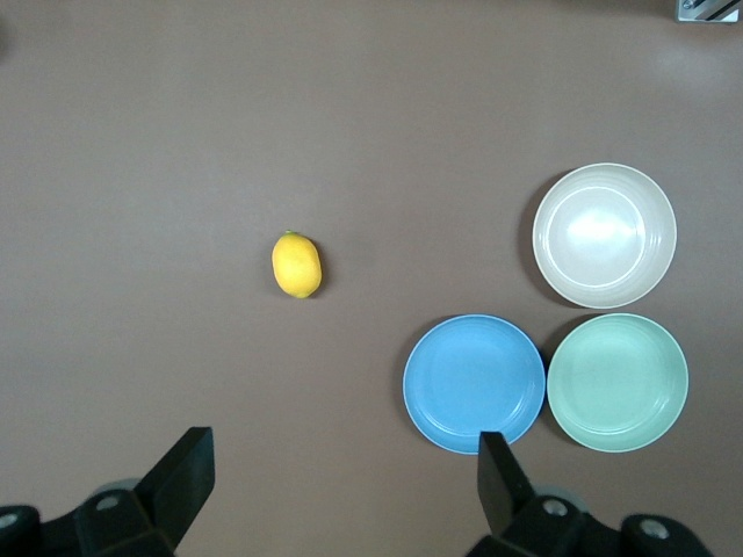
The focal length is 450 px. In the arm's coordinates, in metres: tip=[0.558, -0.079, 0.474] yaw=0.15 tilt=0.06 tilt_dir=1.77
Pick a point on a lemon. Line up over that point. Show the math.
Lemon: at (295, 258)
Spot straight below the gripper: (369, 317)
Error right in the image ≈ -0.094 m
Error up in the image ≈ 0.083 m
Image right, in the arm's axes = (cos(yaw), sin(yaw)) = (cos(0.15), sin(0.15)) = (0.989, 0.149)
Image up, in the arm's axes = (-sin(yaw), cos(yaw)) = (-0.149, 0.989)
Move = error right × image right + error up × image up = -0.094 × (0.989, 0.149) + 0.083 × (-0.149, 0.989) = (-0.105, 0.068) m
Target = tip + move = (0.558, -0.079) + (-0.105, 0.068) = (0.453, -0.011) m
Distance to move = √((-0.105)² + 0.068²) = 0.125 m
Already lined up (within 0.02 m)? 0.125 ≥ 0.02, so no
